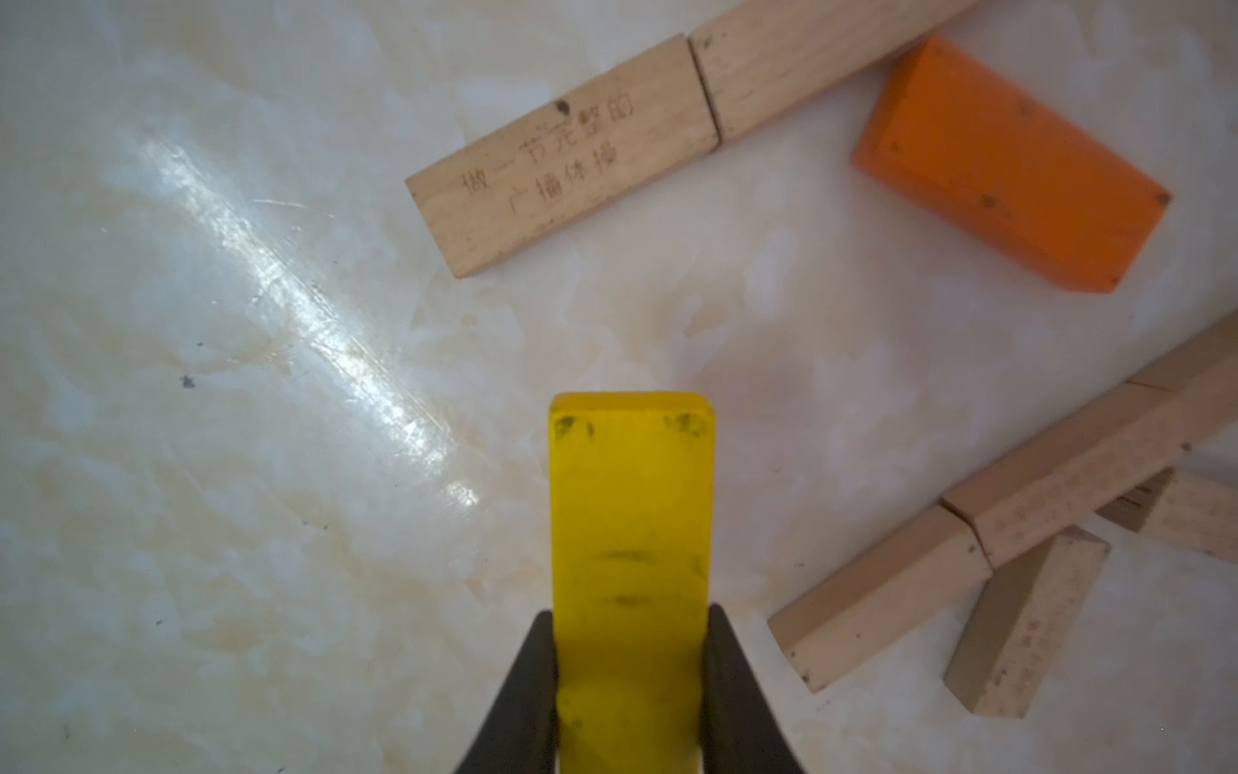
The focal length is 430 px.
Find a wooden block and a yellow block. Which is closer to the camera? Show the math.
Wooden block: at (621, 130), depth: about 10.7 cm
Yellow block: at (629, 442), depth: about 7.3 cm
Depths: 7.3 < 10.7
Answer: yellow block
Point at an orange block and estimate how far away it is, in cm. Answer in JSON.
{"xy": [961, 143], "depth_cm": 11.6}
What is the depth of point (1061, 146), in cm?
11.9
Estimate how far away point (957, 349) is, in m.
0.146
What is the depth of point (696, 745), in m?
0.080
